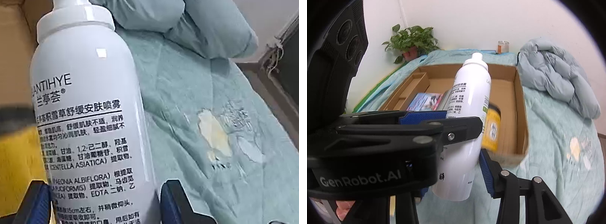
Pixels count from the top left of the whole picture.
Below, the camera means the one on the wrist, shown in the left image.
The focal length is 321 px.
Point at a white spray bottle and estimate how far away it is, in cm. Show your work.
Position in the image: (91, 108)
Edge pixels: (46, 171), (151, 150)
Size in the image = sqrt((151 - 46)^2 + (171 - 150)^2) = 107 px
Real size: about 4.1 cm
Distance = focal length * real size / size in the image = 321 * 4.1 / 107 = 12.3 cm
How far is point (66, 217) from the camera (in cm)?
11.5
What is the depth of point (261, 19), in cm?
188.2
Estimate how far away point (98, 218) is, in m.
0.109
